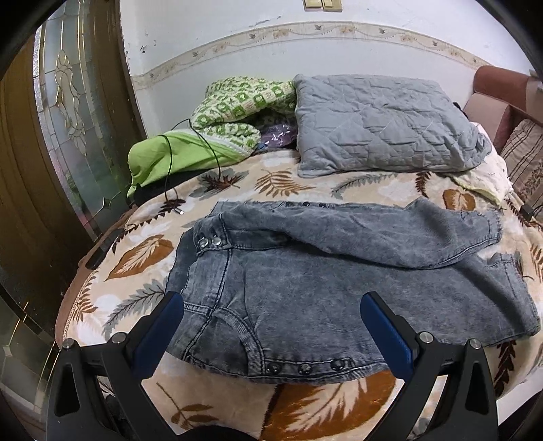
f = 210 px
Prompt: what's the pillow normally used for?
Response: It supports the head while someone sleeps or rests.

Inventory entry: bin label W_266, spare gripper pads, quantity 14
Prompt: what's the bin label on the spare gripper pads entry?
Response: The bin label is W_266.

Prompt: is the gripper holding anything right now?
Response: No, nothing held

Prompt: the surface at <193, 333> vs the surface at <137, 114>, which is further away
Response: surface at <137, 114>

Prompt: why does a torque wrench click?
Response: It clicks to signal that the set torque has been reached.

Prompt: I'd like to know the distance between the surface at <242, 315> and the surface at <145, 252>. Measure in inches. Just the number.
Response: 10.5

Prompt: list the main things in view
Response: A bed with a leaf-print sheet, a denim garment, a grey-blue pillow, some bunched green fabric, and the black gripper fingers.

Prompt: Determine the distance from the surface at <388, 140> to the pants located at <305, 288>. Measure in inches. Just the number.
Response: 18.0

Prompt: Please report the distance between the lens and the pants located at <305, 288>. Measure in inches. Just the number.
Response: 9.8

